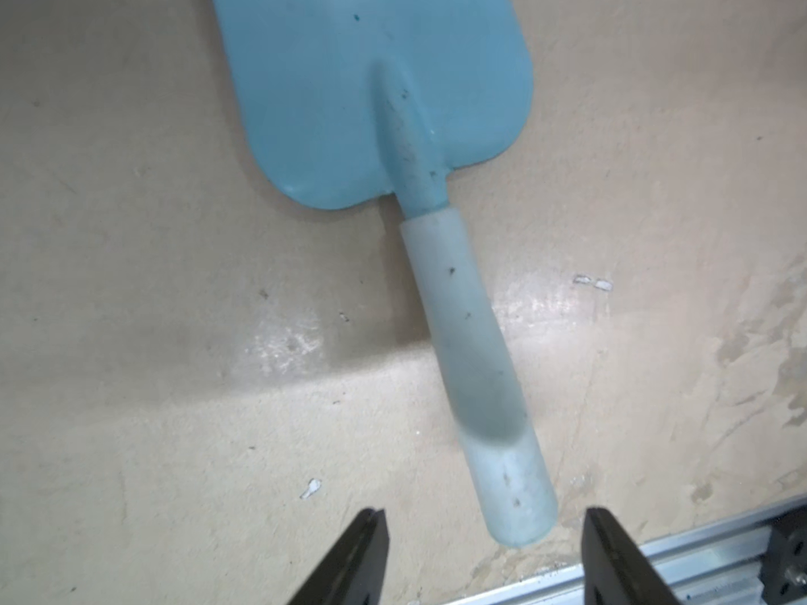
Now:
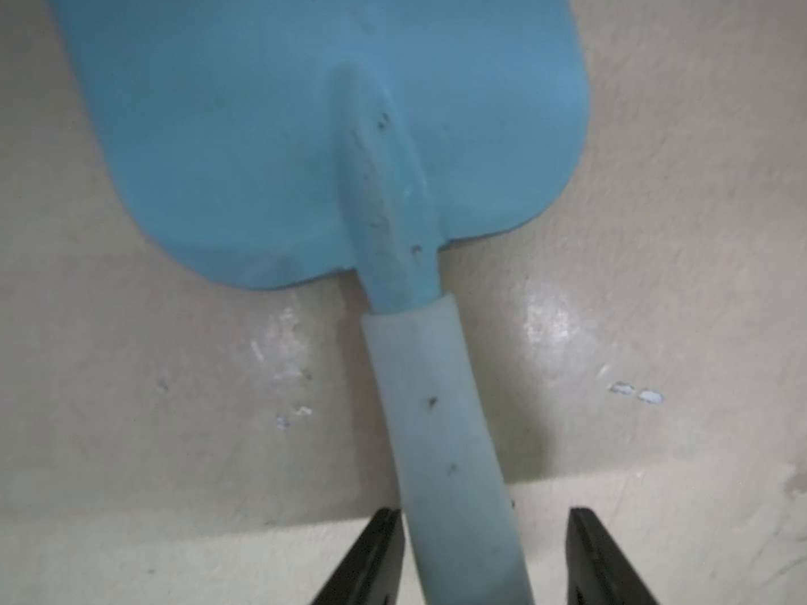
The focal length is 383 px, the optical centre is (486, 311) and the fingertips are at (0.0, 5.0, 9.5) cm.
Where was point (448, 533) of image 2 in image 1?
[469, 359]
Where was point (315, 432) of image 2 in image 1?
[367, 325]
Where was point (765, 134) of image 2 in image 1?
[657, 83]
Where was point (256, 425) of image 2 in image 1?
[327, 321]
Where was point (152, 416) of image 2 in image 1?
[256, 319]
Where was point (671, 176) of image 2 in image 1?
[595, 118]
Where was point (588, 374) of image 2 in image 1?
[556, 270]
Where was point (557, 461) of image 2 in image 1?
[541, 341]
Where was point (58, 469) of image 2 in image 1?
[191, 363]
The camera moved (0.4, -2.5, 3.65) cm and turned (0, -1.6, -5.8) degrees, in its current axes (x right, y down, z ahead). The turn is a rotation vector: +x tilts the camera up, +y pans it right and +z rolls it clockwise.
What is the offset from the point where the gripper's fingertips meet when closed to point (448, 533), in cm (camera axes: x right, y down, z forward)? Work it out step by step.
Match in image 1: (469, 359)
Lens distortion: small
Without the rotation = (469, 359) rotated by (0, 1.6, 5.8) degrees = (475, 358)
Disparity in y = 358 - 533 = -175 px
Pixels from centre = 358 - 311 = 47 px
Depth = (focal length * move down - pixels from centre * move ahead) / disparity = (383 * (-2.5) - 47 * 3.65) / (-175) = (-957.5 - 171.55) / (-175) = -1129.05 / (-175) = 6.5 cm
Right of the camera ≈ -0.6 cm
Down from the camera ≈ 3.5 cm
Offset = (right, down, depth) - fingertips = (-0.6, 3.5, 6.5) - (0.0, 5.0, 9.5) = (-0.6, -1.5, -3.0) cm
If I closed now, would that point be between the fingertips? no
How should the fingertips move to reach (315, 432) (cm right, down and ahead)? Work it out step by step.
Match in image 1: (367, 325)
Lens distortion: small
Without the rotation = (367, 325) rotated by (0, 1.6, 5.8) degrees = (378, 313)
Disparity in y = 313 - 432 = -119 px
Pixels from centre = 313 - 311 = 2 px
Depth = (focal length * move down - pixels from centre * move ahead) / disparity = (383 * (-2.5) - 2 * 3.65) / (-119) = (-957.5 - 7.3) / (-119) = -964.8 / (-119) = 8.1 cm
Right of the camera ≈ -3.6 cm
Down from the camera ≈ 2.4 cm
Offset = (right, down, depth) - fingertips = (-3.6, 2.4, 8.1) - (0.0, 5.0, 9.5) = (-3.6, -2.6, -1.4) cm
If I closed now, would that point be between the fingertips? no
